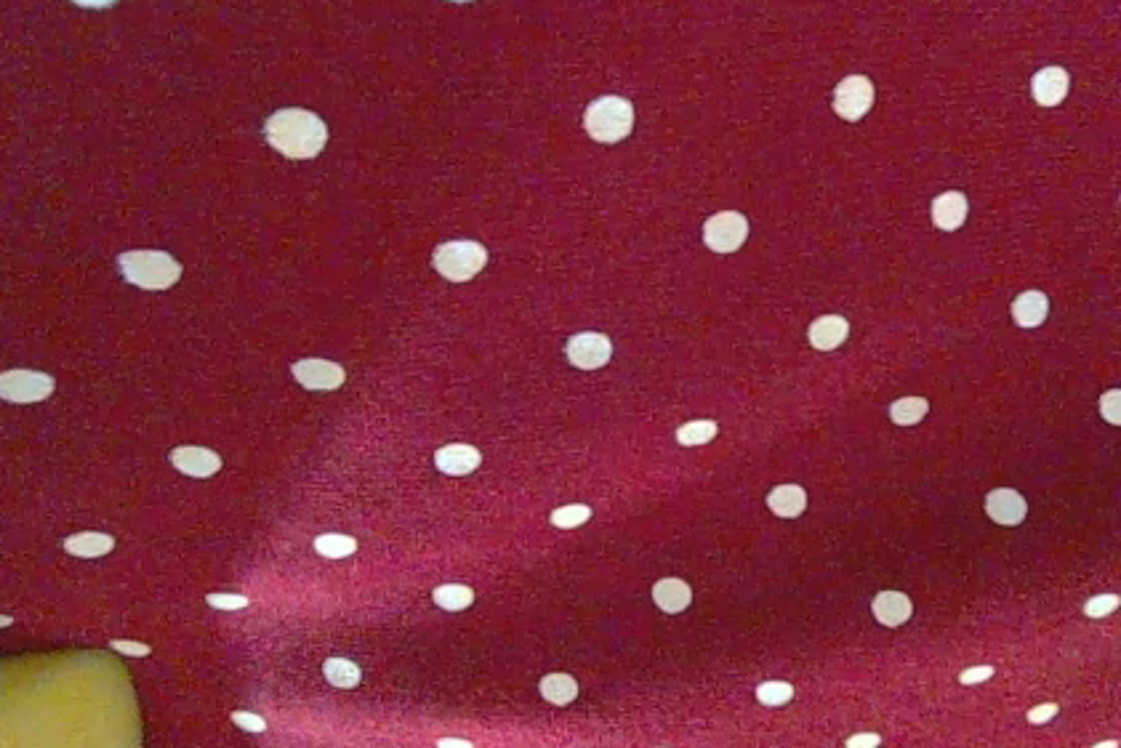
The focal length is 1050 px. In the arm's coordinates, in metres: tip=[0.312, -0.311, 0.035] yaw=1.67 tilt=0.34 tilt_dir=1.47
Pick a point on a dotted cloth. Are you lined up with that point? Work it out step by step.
Dotted cloth: pixel (653, 192)
Going straight down, the gripper lands at: (643, 689)
Error right in the image ~ 0.003 m
Error up in the image ~ 0.046 m
Image right, in the arm's axes = (cos(yaw), sin(yaw)) = (cos(1.67), sin(1.67)) = (-0.099, 0.995)
Image up, in the arm's axes = (-sin(yaw), cos(yaw)) = (-0.995, -0.099)
Move = error right * image right + error up * image up = 0.003 * (-0.099, 0.995) + 0.046 * (-0.995, -0.099) = (-0.046, -0.002) m
Goal = tip + move = (0.312, -0.311) + (-0.046, -0.002) = (0.266, -0.313) m
Length of the move = sqrt((-0.046)**2 + (-0.002)**2) = 0.046 m
Lined up (within 0.02 m)? 0.046 >= 0.02, so no
